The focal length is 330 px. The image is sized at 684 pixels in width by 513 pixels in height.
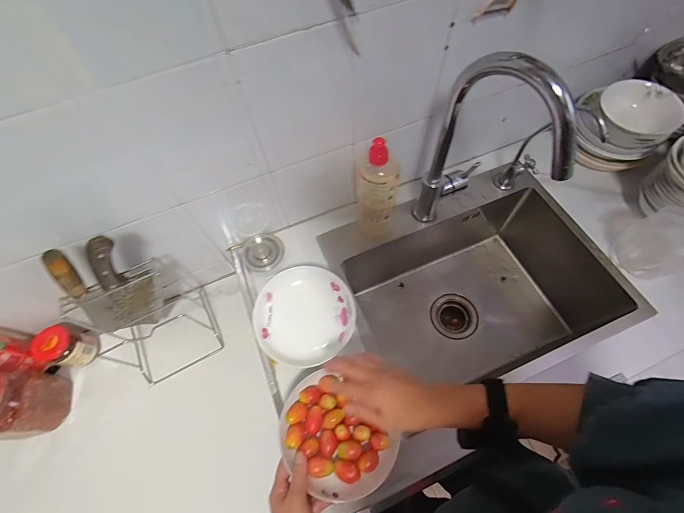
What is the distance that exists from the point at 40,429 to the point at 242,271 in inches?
17.62

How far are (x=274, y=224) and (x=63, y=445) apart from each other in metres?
0.596

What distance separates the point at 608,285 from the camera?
0.650 m

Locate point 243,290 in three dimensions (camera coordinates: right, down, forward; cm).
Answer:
(-19.1, 6.6, 64.1)

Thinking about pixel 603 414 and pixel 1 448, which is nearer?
pixel 603 414

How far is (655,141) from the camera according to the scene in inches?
24.20

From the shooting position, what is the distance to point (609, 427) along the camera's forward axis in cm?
30.5

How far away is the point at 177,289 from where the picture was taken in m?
0.646

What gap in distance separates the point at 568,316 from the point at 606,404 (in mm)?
548

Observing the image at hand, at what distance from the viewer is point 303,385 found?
0.544 metres

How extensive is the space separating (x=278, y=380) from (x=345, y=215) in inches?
14.04

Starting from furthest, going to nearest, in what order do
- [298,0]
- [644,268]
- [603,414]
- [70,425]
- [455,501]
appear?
1. [70,425]
2. [644,268]
3. [455,501]
4. [298,0]
5. [603,414]

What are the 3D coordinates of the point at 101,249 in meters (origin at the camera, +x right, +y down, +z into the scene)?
(-0.330, -0.009, 0.452)

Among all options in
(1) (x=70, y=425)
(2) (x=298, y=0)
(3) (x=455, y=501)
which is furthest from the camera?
(1) (x=70, y=425)

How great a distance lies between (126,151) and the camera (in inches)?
17.20

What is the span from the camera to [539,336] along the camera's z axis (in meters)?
0.833

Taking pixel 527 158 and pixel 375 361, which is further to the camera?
pixel 527 158

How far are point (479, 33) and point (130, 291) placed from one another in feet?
2.262

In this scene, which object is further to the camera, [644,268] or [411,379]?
[644,268]

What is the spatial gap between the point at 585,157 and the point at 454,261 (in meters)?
0.380

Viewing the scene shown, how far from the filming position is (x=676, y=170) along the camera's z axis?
0.599 m

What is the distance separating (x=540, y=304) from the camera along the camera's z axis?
821 millimetres

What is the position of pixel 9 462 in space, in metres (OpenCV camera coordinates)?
(-0.622, 0.385, 0.615)
